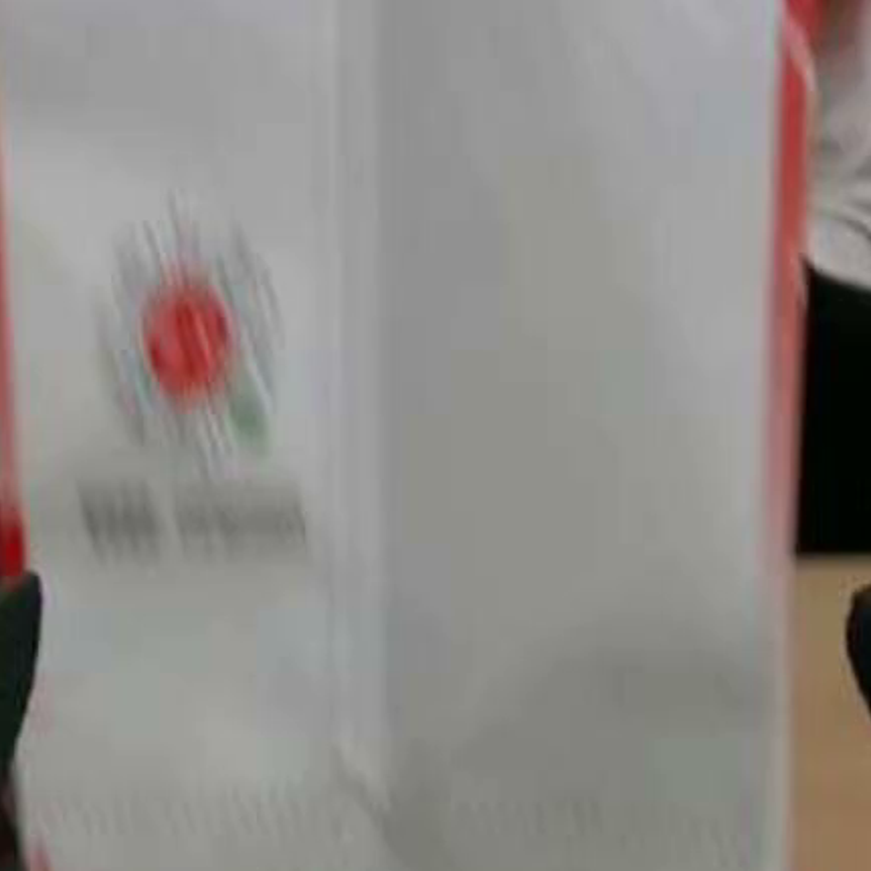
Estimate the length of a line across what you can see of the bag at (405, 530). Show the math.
True size ≈ 17.3 cm
Edge pixels: (32, 532), (776, 530)
Size in the image = sqrt((776 - 32)^2 + (532 - 530)^2) = 744 px
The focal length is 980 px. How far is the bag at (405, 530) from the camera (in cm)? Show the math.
Distance = focal length * true size / size in the image = 980 * 17.3 / 744 = 22.8 cm
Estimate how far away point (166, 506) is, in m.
0.236
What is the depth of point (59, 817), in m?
0.251
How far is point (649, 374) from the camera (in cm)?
21.3
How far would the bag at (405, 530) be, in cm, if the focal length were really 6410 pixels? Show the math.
Distance = focal length * true size / size in the image = 6410 * 17.3 / 744 = 149.0 cm
